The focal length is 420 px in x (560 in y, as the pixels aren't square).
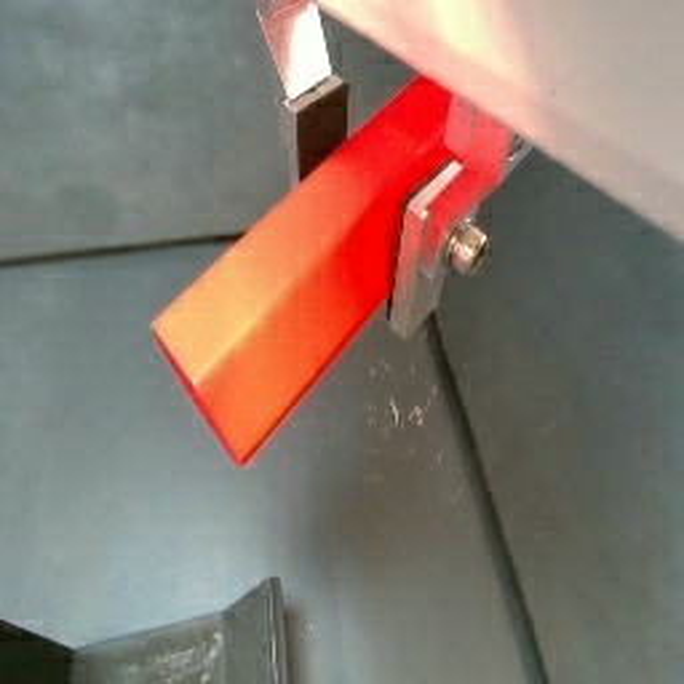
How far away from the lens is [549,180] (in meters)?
0.25

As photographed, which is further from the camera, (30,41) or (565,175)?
(30,41)

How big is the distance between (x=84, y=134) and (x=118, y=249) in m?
0.06

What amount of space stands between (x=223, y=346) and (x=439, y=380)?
0.20 m

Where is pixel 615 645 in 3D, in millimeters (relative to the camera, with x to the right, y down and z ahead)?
(121, 97, 178)

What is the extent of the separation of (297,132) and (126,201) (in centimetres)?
23.0

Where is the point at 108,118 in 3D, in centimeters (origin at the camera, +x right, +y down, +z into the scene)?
(-16.3, -12.3, 30.0)

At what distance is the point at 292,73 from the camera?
0.13 m

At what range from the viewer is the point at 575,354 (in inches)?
8.60

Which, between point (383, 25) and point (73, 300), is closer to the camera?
point (383, 25)

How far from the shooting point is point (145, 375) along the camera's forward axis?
273 mm

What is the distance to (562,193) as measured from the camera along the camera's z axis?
0.806 feet

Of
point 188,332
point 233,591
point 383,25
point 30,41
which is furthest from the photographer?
point 30,41

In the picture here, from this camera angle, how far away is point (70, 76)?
0.960 ft

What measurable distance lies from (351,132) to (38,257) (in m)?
0.25

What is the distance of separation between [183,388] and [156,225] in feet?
0.35

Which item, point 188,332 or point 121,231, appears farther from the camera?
point 121,231

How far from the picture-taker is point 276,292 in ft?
0.36

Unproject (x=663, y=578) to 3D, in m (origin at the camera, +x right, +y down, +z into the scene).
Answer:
(0.138, 0.073, 0.173)

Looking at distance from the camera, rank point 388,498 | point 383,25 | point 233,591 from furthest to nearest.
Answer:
point 388,498
point 233,591
point 383,25

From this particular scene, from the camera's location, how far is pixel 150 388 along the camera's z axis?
0.880ft

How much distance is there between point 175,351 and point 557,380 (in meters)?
0.20

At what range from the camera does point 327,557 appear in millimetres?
224
